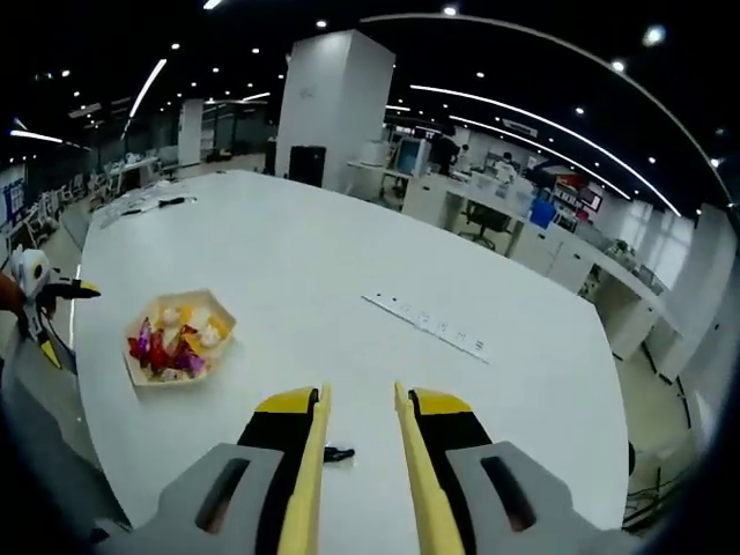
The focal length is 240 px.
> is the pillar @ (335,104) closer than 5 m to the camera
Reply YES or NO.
YES
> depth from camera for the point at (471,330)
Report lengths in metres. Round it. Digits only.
0.46
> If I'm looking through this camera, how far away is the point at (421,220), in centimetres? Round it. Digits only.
232
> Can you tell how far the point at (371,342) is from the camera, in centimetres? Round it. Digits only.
40
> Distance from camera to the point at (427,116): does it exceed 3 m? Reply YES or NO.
YES
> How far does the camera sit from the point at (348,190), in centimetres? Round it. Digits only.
298
